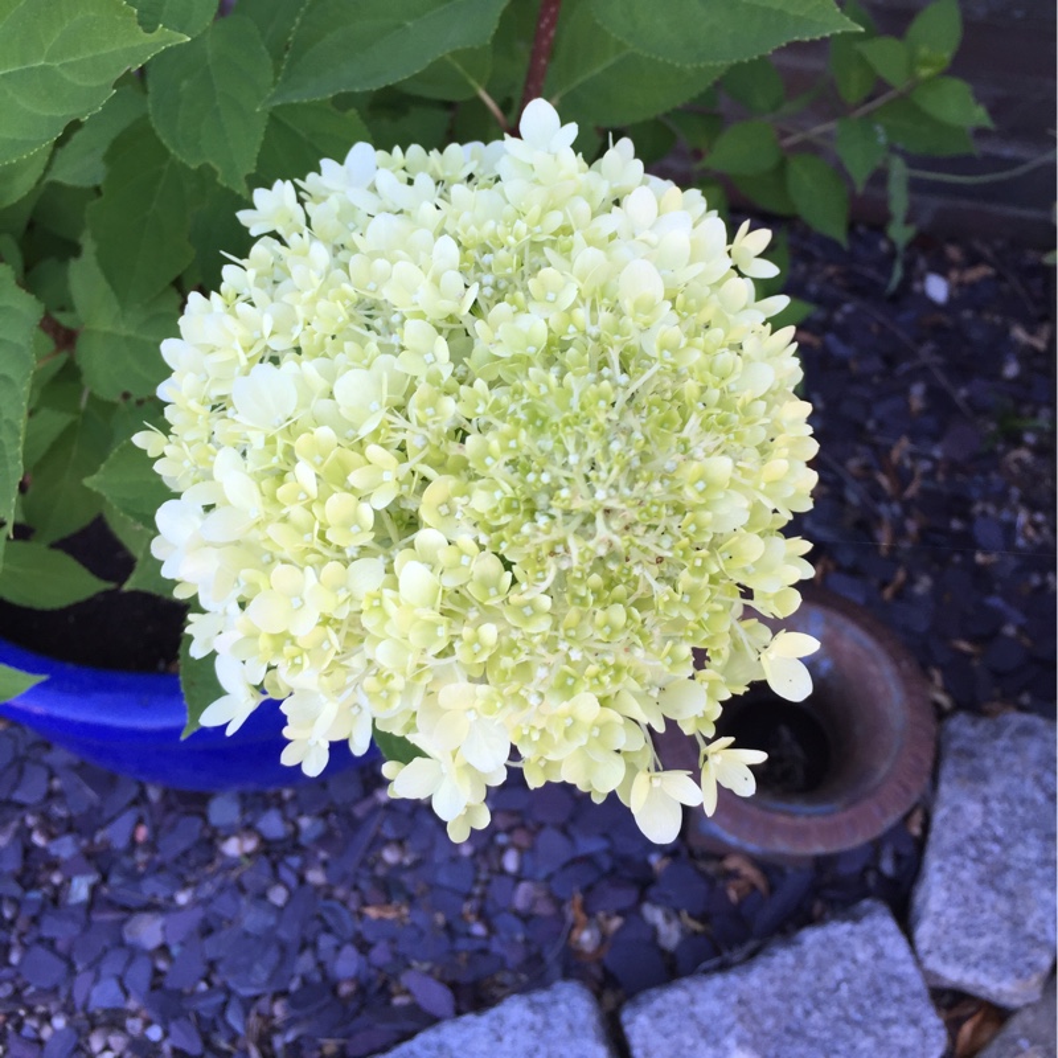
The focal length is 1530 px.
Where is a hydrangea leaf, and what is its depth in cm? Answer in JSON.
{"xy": [142, 216], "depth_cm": 53.9}
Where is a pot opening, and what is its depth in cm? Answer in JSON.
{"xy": [780, 742], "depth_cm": 75.1}
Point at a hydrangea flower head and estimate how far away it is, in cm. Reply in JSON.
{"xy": [491, 471], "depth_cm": 42.9}
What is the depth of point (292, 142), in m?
0.531
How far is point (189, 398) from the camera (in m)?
0.457
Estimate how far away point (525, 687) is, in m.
0.431
